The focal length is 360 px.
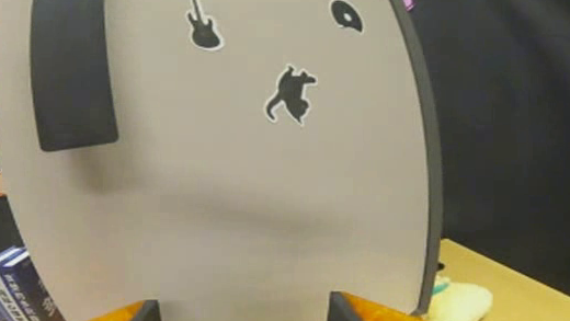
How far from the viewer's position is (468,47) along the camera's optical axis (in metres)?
0.98

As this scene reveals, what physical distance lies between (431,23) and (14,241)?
1414 mm

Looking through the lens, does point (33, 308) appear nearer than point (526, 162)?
Yes

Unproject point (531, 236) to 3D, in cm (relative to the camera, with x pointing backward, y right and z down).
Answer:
(-100.6, 86.6, 27.5)

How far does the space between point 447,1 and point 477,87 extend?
1.084 feet

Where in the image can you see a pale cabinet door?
(230, 213)

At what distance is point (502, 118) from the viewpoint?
3.249 feet

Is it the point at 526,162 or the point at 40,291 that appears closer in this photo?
the point at 40,291

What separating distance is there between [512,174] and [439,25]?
0.58 metres

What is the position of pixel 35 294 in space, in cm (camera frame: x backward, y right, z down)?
(-44.9, -40.7, 25.1)

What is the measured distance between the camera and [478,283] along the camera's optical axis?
68.7cm

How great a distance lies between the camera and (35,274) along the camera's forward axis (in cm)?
46.4

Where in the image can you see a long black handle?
(71, 41)

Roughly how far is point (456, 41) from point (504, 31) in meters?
0.23

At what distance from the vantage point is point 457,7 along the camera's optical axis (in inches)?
38.34

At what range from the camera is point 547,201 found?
98.4 cm

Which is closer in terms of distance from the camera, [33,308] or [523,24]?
[33,308]

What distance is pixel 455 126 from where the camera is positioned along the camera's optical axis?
985 mm

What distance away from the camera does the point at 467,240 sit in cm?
101.3
